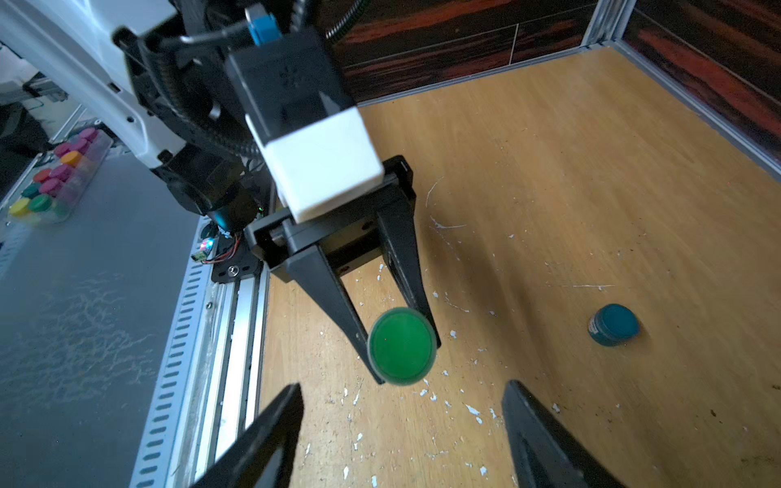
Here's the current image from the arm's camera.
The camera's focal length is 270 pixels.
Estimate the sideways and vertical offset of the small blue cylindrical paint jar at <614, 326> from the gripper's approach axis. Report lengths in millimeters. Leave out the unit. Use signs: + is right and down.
+214, +102
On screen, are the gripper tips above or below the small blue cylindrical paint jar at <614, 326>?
below
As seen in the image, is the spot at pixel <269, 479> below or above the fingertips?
below
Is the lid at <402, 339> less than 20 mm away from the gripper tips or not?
no
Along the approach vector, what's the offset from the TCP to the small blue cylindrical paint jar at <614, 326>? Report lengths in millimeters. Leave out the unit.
145
